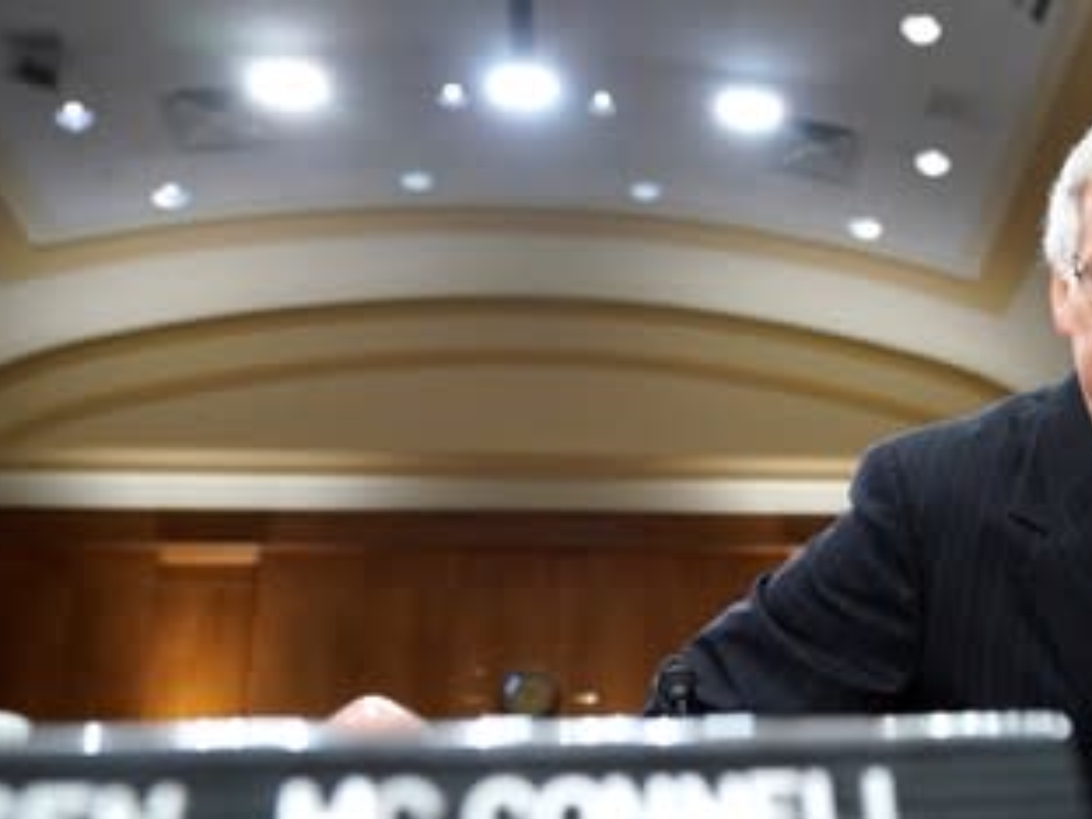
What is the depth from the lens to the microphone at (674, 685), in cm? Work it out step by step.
Opposite edges: (676, 654), (676, 716)
Real size across the line of sight ≈ 4.6 cm
Size in pixels = 716 - 654 = 62 px
Focal length ≈ 1740 px
Distance from the camera = focal length · real size / size in pixels = 1740 · 4.6 / 62 = 129.1 cm
